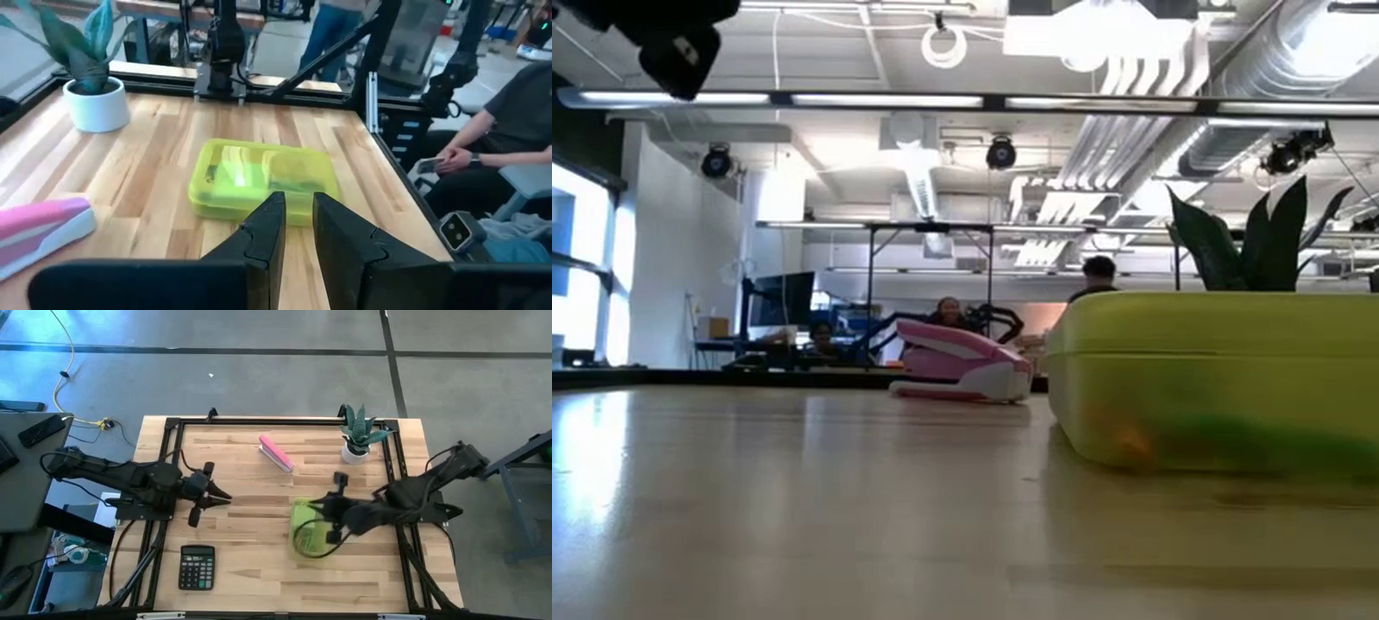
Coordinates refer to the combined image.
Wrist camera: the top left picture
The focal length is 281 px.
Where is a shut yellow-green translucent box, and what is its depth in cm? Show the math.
Location: (262, 176)
Opposite edges: (192, 176), (339, 190)
Span in pixels = sqrt((339 - 192)^2 + (190 - 176)^2) = 148 px
Physical span ≈ 22.0 cm
Distance = focal length * physical span / span in pixels = 281 * 22.0 / 148 = 41.8 cm
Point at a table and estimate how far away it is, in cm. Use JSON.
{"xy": [367, 181], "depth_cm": 51.8}
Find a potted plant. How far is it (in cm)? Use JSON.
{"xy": [90, 86], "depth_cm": 48.9}
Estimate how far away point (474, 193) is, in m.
1.163
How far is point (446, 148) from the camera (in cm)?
134.7
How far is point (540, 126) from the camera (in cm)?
106.6
